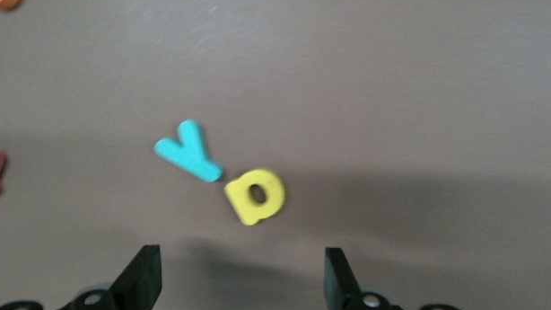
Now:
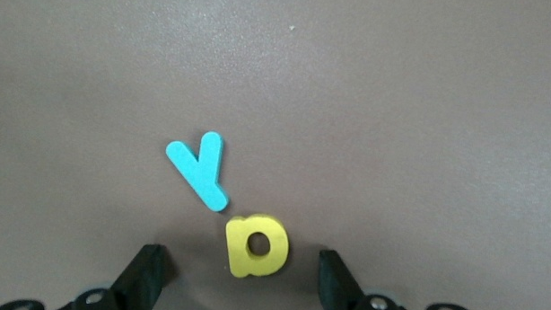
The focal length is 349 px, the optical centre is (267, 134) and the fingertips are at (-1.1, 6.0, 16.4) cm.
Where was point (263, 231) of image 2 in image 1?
[258, 181]
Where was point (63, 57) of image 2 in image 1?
[49, 111]
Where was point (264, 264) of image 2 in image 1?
[268, 207]
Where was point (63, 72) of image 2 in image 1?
[54, 122]
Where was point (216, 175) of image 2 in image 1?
[203, 154]
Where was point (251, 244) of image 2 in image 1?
[252, 196]
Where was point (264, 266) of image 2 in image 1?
[268, 209]
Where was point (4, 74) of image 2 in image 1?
[13, 142]
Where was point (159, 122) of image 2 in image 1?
[141, 130]
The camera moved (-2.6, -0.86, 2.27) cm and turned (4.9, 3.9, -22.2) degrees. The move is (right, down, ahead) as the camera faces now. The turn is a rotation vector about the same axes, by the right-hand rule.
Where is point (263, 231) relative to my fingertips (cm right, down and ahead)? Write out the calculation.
Same point in image 1: (258, 181)
Lens distortion: small
Without the rotation = (258, 181) rotated by (-4.9, -3.9, 22.2) degrees = (211, 200)
Disparity in x = 211 - 263 = -52 px
Pixels from centre = 211 - 267 = -56 px
Depth = (focal length * move right - pixels from centre * move ahead) / disparity = (349 * (-2.6) - (-56) * 2.27) / (-52) = (-907.4 - (-127.12)) / (-52) = -780.28 / (-52) = 15.0 cm
Right of the camera = (x - centre x) * depth / focal length = (263 - 267) * 15.0 / 349 = -0.2 cm
Down from the camera = (y - centre y) * depth / focal length = (231 - 134) * 15.0 / 349 = 4.2 cm
Offset = (right, down, depth) - fingertips = (-0.2, 4.2, 15.0) - (-1.1, 6.0, 16.4) = (0.9, -1.8, -1.4) cm
Between the fingers? no
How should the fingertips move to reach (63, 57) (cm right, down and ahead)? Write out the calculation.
Same point in image 1: (49, 111)
Lens distortion: small
Without the rotation = (49, 111) rotated by (-4.9, -3.9, 22.2) degrees = (38, 52)
Disparity in x = 38 - 63 = -25 px
Pixels from centre = 38 - 267 = -229 px
Depth = (focal length * move right - pixels from centre * move ahead) / disparity = (349 * (-2.6) - (-229) * 2.27) / (-25) = (-907.4 - (-519.83)) / (-25) = -387.57 / (-25) = 15.5 cm
Right of the camera = (x - centre x) * depth / focal length = (63 - 267) * 15.5 / 349 = -9.1 cm
Down from the camera = (y - centre y) * depth / focal length = (57 - 134) * 15.5 / 349 = -3.4 cm
Offset = (right, down, depth) - fingertips = (-9.1, -3.4, 15.5) - (-1.1, 6.0, 16.4) = (-8.0, -9.4, -0.9) cm
Between the fingers? no
